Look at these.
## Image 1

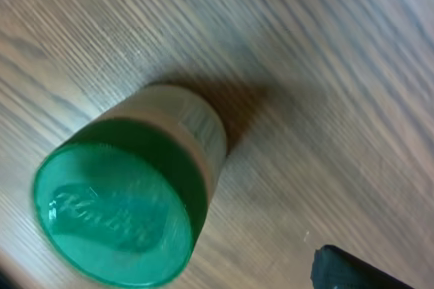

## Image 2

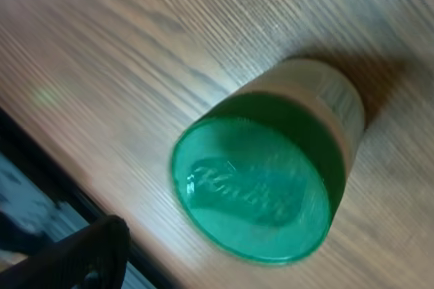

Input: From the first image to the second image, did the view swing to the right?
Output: no
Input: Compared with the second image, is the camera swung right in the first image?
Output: yes
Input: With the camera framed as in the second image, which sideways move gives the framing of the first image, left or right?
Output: right
